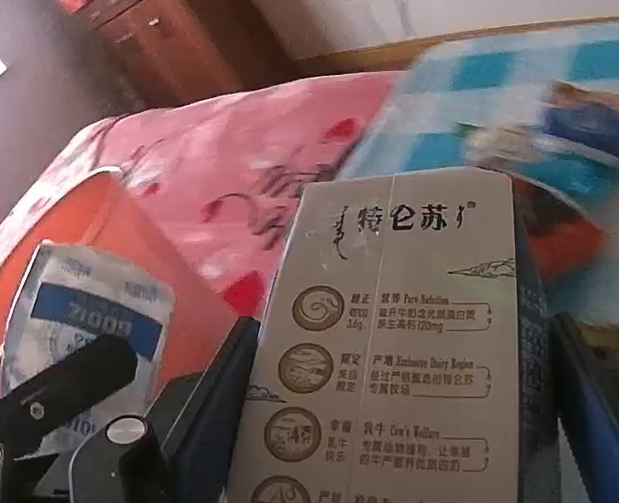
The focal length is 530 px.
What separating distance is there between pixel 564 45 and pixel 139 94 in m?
2.579

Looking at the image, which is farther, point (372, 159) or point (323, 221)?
point (372, 159)

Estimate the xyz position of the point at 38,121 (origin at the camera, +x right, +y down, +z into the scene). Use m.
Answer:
(-1.460, -0.625, 2.457)

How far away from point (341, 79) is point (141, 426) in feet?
2.602

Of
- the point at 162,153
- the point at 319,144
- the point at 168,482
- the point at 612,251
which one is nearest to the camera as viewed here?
the point at 168,482

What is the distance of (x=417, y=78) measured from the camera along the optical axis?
47.7 cm

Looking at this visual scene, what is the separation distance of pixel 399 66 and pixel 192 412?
191.5 centimetres

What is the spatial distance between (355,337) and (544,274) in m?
0.190

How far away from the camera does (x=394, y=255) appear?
0.372 feet

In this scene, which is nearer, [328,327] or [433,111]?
[328,327]

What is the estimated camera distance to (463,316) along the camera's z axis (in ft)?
0.329

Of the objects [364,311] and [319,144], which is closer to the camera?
[364,311]

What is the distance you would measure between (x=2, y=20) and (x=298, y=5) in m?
1.612

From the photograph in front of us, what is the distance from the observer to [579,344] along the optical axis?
0.316 ft

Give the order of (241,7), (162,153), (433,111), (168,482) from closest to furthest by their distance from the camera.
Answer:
(168,482), (433,111), (162,153), (241,7)

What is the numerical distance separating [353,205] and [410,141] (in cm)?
31.1

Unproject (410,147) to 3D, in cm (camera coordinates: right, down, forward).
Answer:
(8.1, -8.3, 41.2)

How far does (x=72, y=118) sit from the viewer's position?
2579 mm

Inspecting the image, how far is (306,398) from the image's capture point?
99 millimetres

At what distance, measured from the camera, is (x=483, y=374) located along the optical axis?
0.301 ft

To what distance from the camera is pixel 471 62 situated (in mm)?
445

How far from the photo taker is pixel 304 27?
1998 mm

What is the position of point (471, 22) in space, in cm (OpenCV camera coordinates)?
(50.9, -74.4, 153.3)
